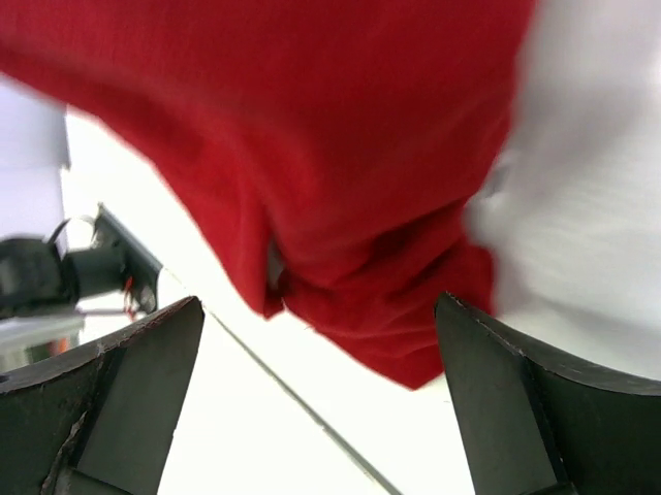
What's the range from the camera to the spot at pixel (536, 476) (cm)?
Around 7.7cm
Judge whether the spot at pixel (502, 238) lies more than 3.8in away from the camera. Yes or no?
Yes
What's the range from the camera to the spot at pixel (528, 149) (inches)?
Around 6.0in
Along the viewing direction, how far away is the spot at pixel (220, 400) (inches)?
Around 15.8in
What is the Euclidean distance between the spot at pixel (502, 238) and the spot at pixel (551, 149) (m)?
Around 0.039m
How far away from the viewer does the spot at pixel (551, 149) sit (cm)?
Around 14.6cm
